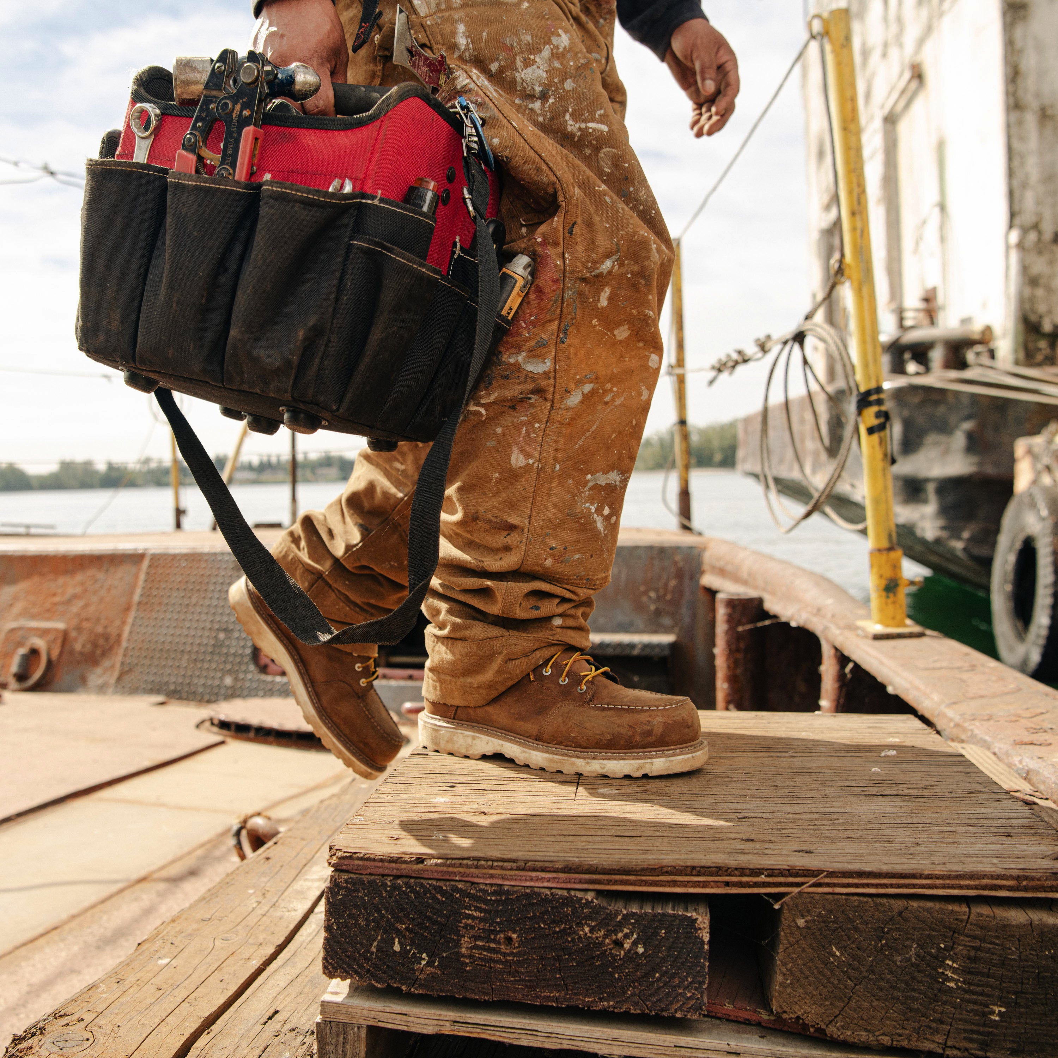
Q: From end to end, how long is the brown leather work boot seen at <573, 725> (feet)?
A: 1.0 feet
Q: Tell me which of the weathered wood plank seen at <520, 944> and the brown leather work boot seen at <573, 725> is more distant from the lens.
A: the brown leather work boot
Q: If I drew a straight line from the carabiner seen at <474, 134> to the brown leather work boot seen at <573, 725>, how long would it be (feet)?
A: 2.0 feet
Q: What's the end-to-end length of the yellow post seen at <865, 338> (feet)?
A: 3.3 feet
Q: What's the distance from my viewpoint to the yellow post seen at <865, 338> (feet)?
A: 6.7 feet
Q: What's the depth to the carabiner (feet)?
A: 4.1 feet
